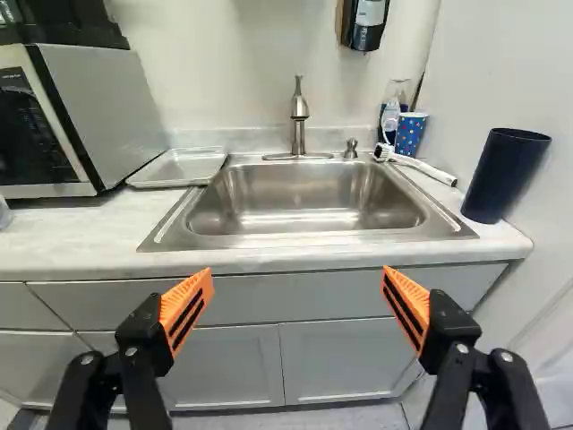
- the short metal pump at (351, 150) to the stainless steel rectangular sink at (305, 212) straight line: 28 cm.
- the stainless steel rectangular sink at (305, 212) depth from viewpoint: 82 cm.
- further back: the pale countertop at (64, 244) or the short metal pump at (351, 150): The short metal pump.
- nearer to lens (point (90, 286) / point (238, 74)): Point (90, 286).
